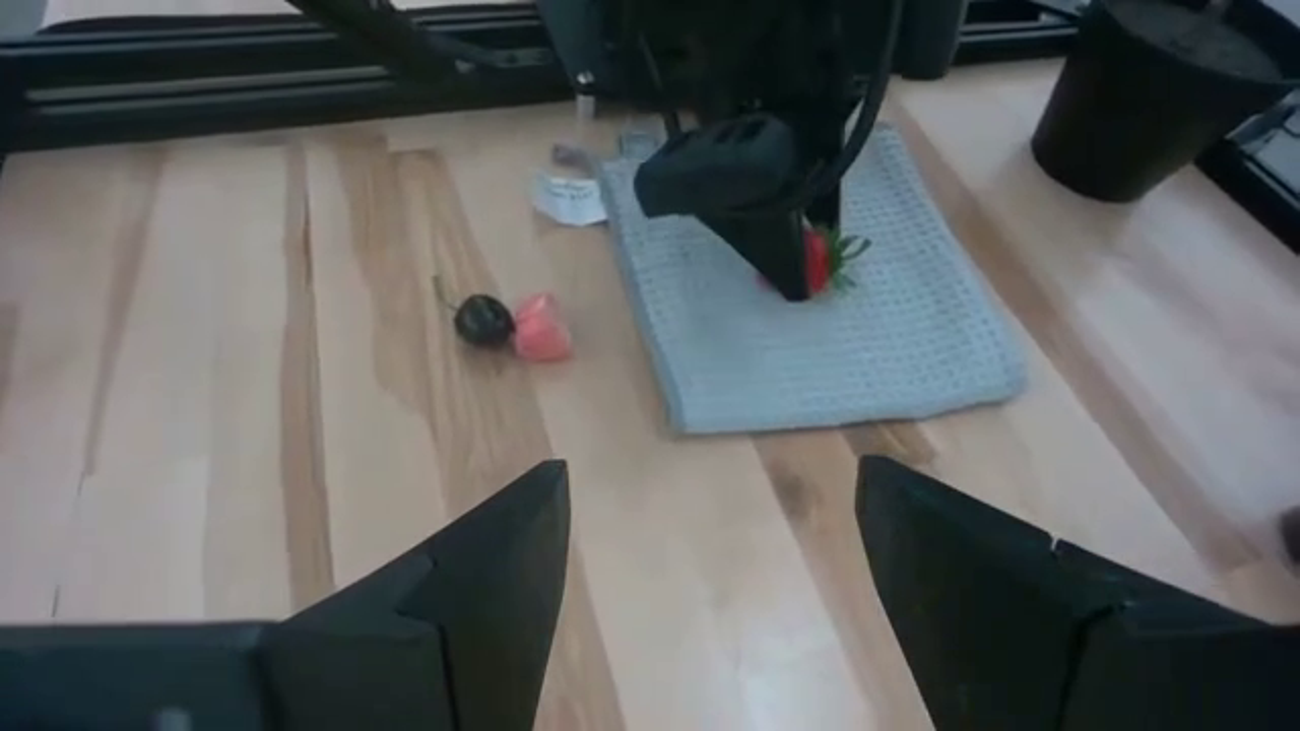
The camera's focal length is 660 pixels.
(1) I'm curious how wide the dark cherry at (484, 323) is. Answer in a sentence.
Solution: To grasp the dark cherry at (484, 323), the gripper must open about 2.6 cm.
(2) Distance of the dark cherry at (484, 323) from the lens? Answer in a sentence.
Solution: The distance between the lens and the dark cherry at (484, 323) is 29.5 cm.
